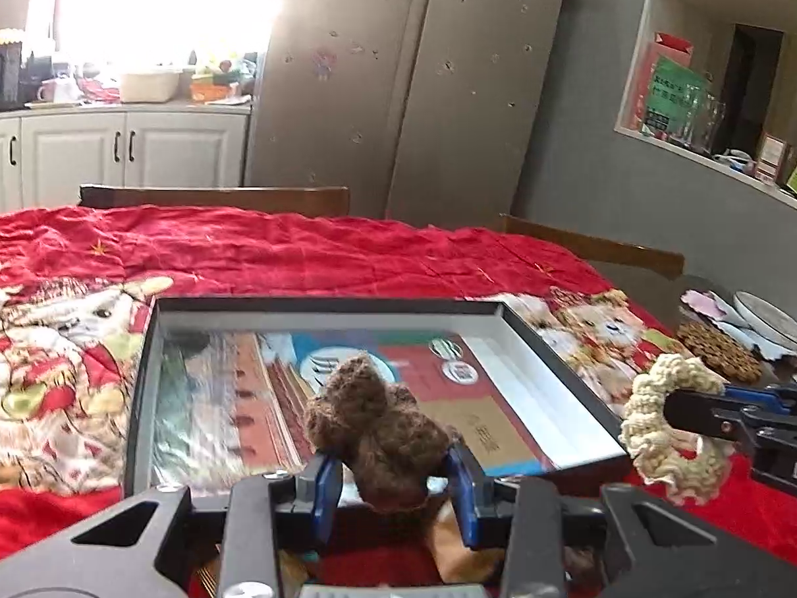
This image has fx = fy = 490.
**Suppose a toss meant for the fuzzy brown scrunchie at (364, 421) hit the cream scrunchie at (697, 477) instead. Did it go wide to the right or left of the target, as seen by the camera?**
right

**If the fuzzy brown scrunchie at (364, 421) were in the middle of the frame, which direction, right or left, would the camera turn to put the cream scrunchie at (697, 477) there instead?**
right

